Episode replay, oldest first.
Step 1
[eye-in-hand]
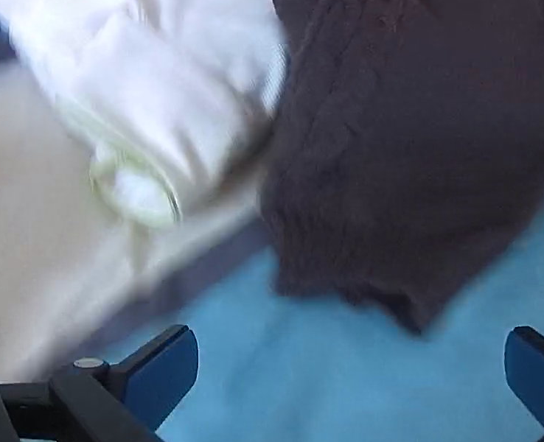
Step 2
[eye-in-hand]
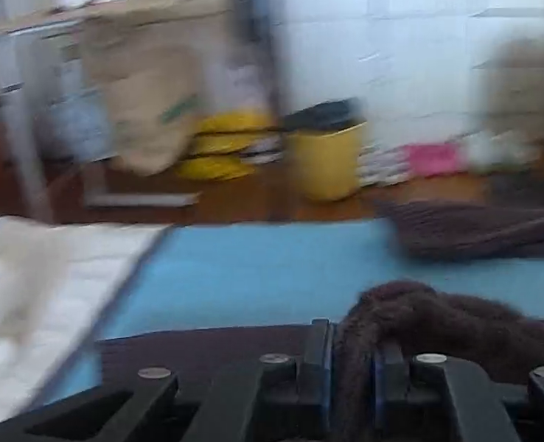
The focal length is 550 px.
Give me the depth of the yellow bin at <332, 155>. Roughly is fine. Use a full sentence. The camera sees the yellow bin at <332, 155> at a depth of 154 cm.
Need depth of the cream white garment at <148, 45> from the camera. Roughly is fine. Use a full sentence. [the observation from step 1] The z-distance from the camera to the cream white garment at <148, 45> is 32 cm.
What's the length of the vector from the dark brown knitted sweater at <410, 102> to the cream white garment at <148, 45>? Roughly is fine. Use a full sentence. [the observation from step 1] The distance of the dark brown knitted sweater at <410, 102> from the cream white garment at <148, 45> is about 16 cm.
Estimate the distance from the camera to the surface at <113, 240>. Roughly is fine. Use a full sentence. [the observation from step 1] In camera coordinates, the surface at <113, 240> has a depth of 30 cm.
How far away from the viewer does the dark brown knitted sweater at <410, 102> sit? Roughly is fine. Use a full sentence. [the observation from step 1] The distance from the camera to the dark brown knitted sweater at <410, 102> is 26 cm.
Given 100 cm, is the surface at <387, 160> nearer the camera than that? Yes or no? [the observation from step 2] No
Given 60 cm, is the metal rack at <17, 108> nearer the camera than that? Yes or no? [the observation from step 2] No
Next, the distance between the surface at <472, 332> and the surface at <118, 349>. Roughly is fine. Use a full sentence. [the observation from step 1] A string stretched from the surface at <472, 332> to the surface at <118, 349> would measure 17 cm.
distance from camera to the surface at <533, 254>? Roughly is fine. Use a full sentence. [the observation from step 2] From the lens, the surface at <533, 254> is about 51 cm away.
